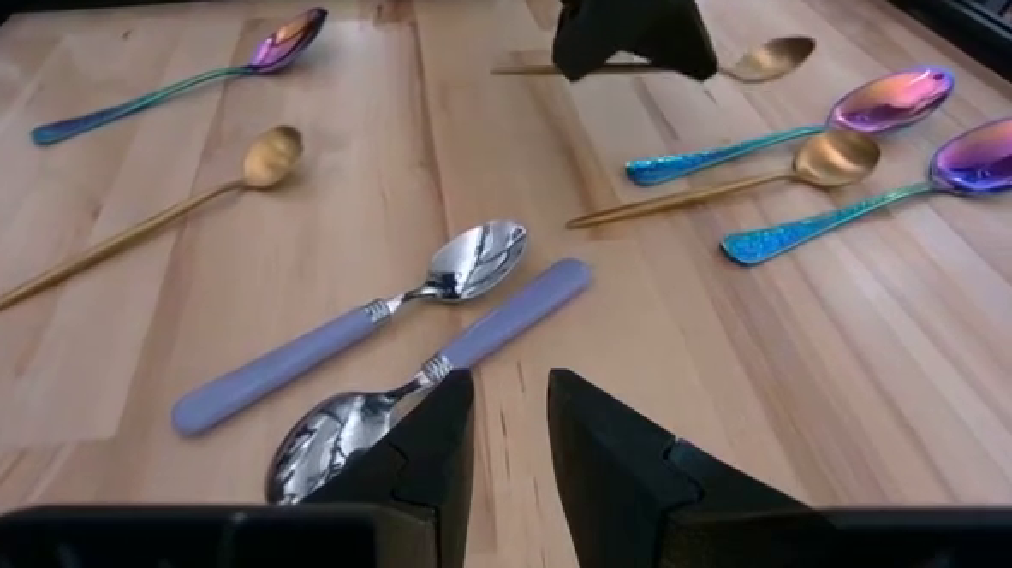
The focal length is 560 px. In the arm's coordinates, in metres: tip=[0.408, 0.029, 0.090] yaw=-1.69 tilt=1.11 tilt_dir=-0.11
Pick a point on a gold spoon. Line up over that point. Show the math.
Gold spoon: pixel (273, 154)
Spot straight below the gripper: (501, 557)
Gap right in the image ≈ -0.118 m
Gap up in the image ≈ 0.202 m
Image right, in the arm's axes = (cos(yaw), sin(yaw)) = (cos(-1.69), sin(-1.69)) = (-0.119, -0.993)
Image up, in the arm's axes = (-sin(yaw), cos(yaw)) = (0.993, -0.119)
Move = gap right × image right + gap up × image up = -0.118 × (-0.119, -0.993) + 0.202 × (0.993, -0.119) = (0.215, 0.093) m
Target = tip + move = (0.408, 0.029) + (0.215, 0.093) = (0.623, 0.122) m
Distance to move = √(0.215² + 0.093²) = 0.234 m
Lined up before moving (within 0.02 m)? 0.234 ≥ 0.02, so no
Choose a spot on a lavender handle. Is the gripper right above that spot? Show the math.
Lavender handle: pixel (562, 281)
Spot straight below the gripper: (501, 557)
Gap right in the image ≈ 0.032 m
Gap up in the image ≈ 0.118 m
Image right, in the arm's axes = (cos(yaw), sin(yaw)) = (cos(-1.69), sin(-1.69)) = (-0.119, -0.993)
Image up, in the arm's axes = (-sin(yaw), cos(yaw)) = (0.993, -0.119)
Move = gap right × image right + gap up × image up = 0.032 × (-0.119, -0.993) + 0.118 × (0.993, -0.119) = (0.113, -0.046) m
Target = tip + move = (0.408, 0.029) + (0.113, -0.046) = (0.521, -0.017) m
Distance to move = √(0.113² + (-0.046)²) = 0.122 m
Lined up (within 0.02 m)? 0.122 ≥ 0.02, so no
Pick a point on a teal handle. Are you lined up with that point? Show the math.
Teal handle: pixel (752, 247)
Spot straight below the gripper: (501, 557)
Gap right in the image ≈ 0.129 m
Gap up in the image ≈ 0.141 m
Image right, in the arm's axes = (cos(yaw), sin(yaw)) = (cos(-1.69), sin(-1.69)) = (-0.119, -0.993)
Image up, in the arm's axes = (-sin(yaw), cos(yaw)) = (0.993, -0.119)
Move = gap right × image right + gap up × image up = 0.129 × (-0.119, -0.993) + 0.141 × (0.993, -0.119) = (0.125, -0.145) m
Target = tip + move = (0.408, 0.029) + (0.125, -0.145) = (0.533, -0.116) m
Distance to move = √(0.125² + (-0.145)²) = 0.191 m
Lined up (within 0.02 m)? 0.191 ≥ 0.02, so no
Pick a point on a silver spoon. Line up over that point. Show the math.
Silver spoon: pixel (475, 262)
Spot straight below the gripper: (501, 557)
Gap right in the image ≈ -0.007 m
Gap up in the image ≈ 0.119 m
Image right, in the arm's axes = (cos(yaw), sin(yaw)) = (cos(-1.69), sin(-1.69)) = (-0.119, -0.993)
Image up, in the arm's axes = (-sin(yaw), cos(yaw)) = (0.993, -0.119)
Move = gap right × image right + gap up × image up = -0.007 × (-0.119, -0.993) + 0.119 × (0.993, -0.119) = (0.119, -0.007) m
Target = tip + move = (0.408, 0.029) + (0.119, -0.007) = (0.527, 0.022) m
Distance to move = √(0.119² + (-0.007)²) = 0.119 m
Lined up before moving (within 0.02 m)? 0.119 ≥ 0.02, so no
